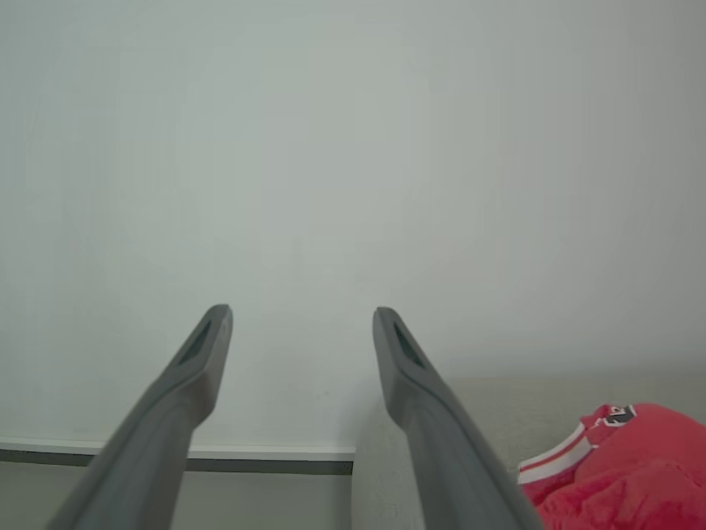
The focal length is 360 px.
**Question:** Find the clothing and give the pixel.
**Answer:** (653, 457)

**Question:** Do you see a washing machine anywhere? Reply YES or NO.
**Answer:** NO.

